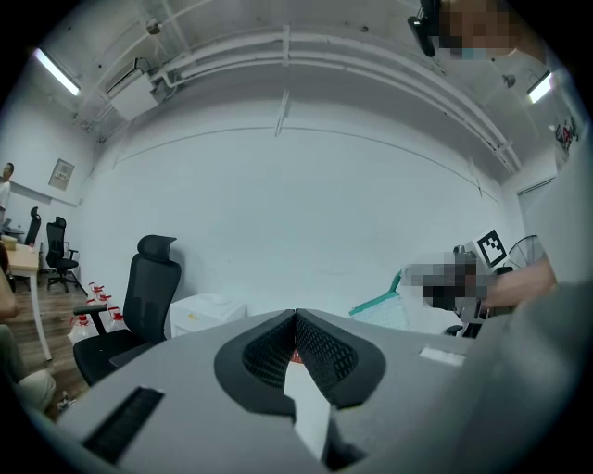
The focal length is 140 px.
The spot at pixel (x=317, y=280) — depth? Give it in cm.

81.9 centimeters

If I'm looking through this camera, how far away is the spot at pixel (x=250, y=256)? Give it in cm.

85.2 centimeters

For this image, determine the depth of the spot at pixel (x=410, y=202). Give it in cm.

89.0 centimeters

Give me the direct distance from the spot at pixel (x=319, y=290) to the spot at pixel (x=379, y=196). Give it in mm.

775 millimeters

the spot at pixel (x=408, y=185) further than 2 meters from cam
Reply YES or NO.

NO

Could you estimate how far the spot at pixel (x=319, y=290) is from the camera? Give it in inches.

31.9 inches

